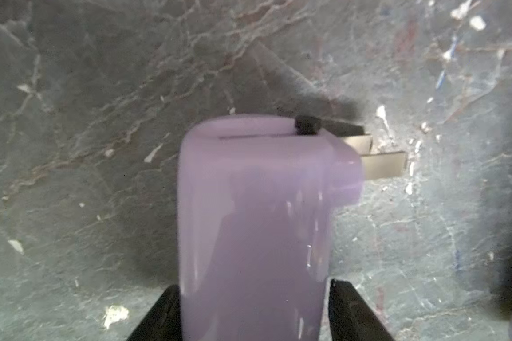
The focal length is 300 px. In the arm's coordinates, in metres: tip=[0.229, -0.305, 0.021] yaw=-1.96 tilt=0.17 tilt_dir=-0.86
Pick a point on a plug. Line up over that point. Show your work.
Plug: pixel (381, 162)
Spot straight below the gripper: (257, 286)
Error right in the image ≈ 0.036 m
Error up in the image ≈ 0.043 m
Image right, in the arm's axes = (cos(yaw), sin(yaw)) = (cos(-1.96), sin(-1.96)) = (-0.379, -0.925)
Image up, in the arm's axes = (-sin(yaw), cos(yaw)) = (0.925, -0.379)
Move = error right × image right + error up × image up = 0.036 × (-0.379, -0.925) + 0.043 × (0.925, -0.379) = (0.026, -0.050) m
New position = tip + move = (0.229, -0.305) + (0.026, -0.050) = (0.255, -0.355) m
Distance to move = √(0.026² + (-0.050)²) = 0.056 m
Already lined up (within 0.02 m)? 0.056 ≥ 0.02, so no
